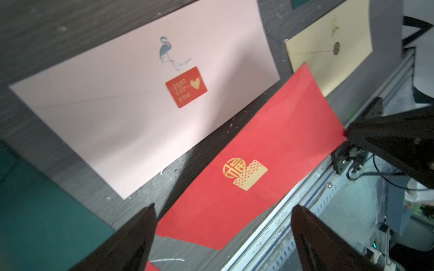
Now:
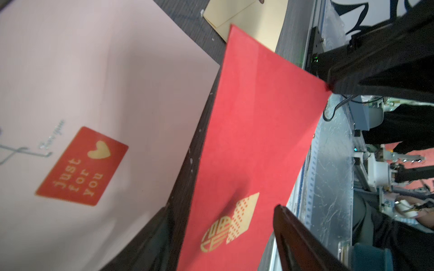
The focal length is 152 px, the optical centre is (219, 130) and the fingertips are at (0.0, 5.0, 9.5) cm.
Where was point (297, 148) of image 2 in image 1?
[307, 161]
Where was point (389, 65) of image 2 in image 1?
[387, 133]
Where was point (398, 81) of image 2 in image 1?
[392, 148]
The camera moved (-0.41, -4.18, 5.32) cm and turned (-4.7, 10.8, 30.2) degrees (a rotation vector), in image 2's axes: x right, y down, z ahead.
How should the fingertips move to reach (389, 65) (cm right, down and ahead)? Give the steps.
Same point in image 1: (387, 133)
Lens distortion: small
Corrected for the turn = (387, 133) rotated by (4.7, -10.8, -30.2) degrees = (317, 55)
Disparity in x = 317 − 389 = -72 px
Pixels from centre = 317 − 219 = 98 px
Depth = (focal length × move right − pixels from centre × move ahead) ÷ disparity = (152 × (-0.41) − 98 × 5.32) ÷ (-72) = (-62.32 − 521.36) ÷ (-72) = -583.68 ÷ (-72) = 8.1 cm
Right of the camera ≈ 9.1 cm
Down from the camera ≈ -3.3 cm
Offset = (right, down, depth) − fingertips = (9.1, -3.3, 8.1) − (0.0, 5.0, 9.5) = (9.1, -8.3, -1.4) cm
Between the fingers? no
